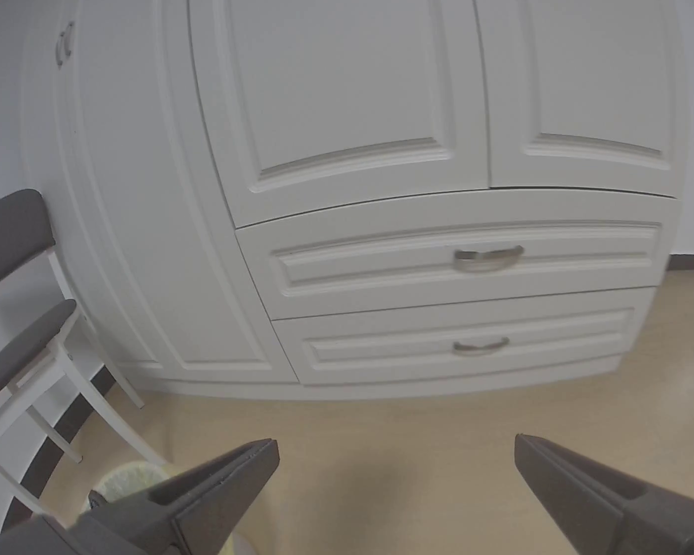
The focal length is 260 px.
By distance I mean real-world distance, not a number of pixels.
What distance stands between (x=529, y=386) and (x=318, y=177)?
62.0 cm

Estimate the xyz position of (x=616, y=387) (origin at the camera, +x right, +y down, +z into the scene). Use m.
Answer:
(0.638, 0.247, 0.371)

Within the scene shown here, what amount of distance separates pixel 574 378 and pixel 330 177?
0.69 m

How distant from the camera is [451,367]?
0.47m

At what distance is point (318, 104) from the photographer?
0.32 m

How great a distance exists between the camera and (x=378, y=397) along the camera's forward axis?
0.57m

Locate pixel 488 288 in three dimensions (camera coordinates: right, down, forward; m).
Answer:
(0.230, 0.014, 0.381)

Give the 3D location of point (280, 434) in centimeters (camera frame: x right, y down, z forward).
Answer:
(-16.8, 36.1, 54.0)

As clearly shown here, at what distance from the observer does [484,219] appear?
33.7cm

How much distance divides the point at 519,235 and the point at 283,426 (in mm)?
637

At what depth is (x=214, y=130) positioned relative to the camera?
1.170 ft

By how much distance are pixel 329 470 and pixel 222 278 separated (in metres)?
0.43

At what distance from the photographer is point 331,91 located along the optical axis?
309mm

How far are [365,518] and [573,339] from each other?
1.759ft

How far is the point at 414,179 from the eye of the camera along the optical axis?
1.114 ft

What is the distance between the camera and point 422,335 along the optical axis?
45.0cm

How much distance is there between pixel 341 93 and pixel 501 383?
2.034 feet

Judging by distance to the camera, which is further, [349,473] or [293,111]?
[349,473]

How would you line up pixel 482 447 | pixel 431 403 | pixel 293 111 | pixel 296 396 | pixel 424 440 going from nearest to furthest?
pixel 293 111 → pixel 482 447 → pixel 424 440 → pixel 431 403 → pixel 296 396

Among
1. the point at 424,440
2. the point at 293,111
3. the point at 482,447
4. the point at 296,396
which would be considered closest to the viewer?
the point at 293,111

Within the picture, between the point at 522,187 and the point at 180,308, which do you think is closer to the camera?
the point at 522,187

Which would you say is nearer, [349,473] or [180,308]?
[349,473]

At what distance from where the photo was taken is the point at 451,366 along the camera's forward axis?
0.47 metres
